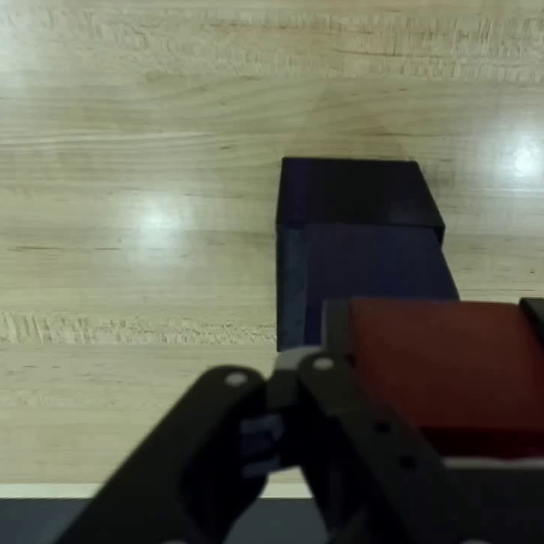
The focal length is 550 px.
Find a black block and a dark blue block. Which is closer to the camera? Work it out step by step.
Black block: pixel (355, 190), depth ≈ 24.0 cm
Dark blue block: pixel (378, 260), depth ≈ 19.7 cm
Depths: 19.7 < 24.0
Closer: dark blue block
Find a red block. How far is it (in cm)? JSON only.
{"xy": [457, 370], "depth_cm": 13.4}
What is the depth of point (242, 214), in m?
0.285
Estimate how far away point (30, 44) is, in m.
0.237
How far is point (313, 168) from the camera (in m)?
0.257
